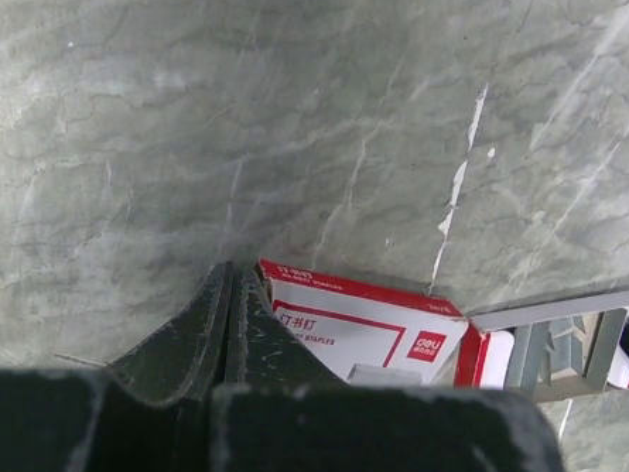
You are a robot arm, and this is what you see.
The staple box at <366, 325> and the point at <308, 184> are 4.5 centimeters apart.
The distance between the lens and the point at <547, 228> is 18.6 centimeters.
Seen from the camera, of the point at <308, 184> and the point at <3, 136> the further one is the point at <308, 184>.
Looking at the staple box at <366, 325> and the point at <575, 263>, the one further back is the point at <575, 263>.
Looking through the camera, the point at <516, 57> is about 15.3 centimeters away.
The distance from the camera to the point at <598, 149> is 17.8 centimeters.
